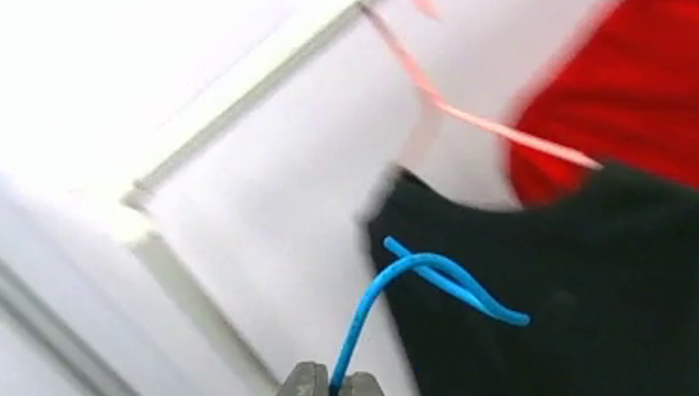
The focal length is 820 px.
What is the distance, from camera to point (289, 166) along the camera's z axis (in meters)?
0.69

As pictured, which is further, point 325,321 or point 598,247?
point 325,321

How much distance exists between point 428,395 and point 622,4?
0.37 metres

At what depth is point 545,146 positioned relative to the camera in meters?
0.57

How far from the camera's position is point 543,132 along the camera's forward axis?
57.5 centimetres

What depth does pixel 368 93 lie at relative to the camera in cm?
67.2

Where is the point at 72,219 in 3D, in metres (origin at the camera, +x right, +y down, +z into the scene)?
(-0.245, 0.020, 0.720)

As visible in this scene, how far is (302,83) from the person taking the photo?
0.67 metres

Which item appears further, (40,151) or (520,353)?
(40,151)

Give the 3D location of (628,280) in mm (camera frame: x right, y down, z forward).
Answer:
(152, 45, 441)

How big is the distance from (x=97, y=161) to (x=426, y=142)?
28.3cm

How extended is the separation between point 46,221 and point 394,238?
32.2cm

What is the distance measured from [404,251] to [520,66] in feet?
0.62

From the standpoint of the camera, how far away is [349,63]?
663 mm

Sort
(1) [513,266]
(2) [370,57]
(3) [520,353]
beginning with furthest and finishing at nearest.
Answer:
(2) [370,57] > (3) [520,353] > (1) [513,266]

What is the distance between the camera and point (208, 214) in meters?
0.70

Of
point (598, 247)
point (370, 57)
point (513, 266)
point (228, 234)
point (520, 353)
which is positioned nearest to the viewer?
point (598, 247)

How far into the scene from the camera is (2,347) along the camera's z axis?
0.73 m

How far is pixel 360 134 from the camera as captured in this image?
26.83 inches

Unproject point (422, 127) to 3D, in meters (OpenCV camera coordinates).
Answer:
(0.061, -0.057, 0.681)

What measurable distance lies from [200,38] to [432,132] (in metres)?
0.20

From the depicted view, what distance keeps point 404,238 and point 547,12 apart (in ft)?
0.72
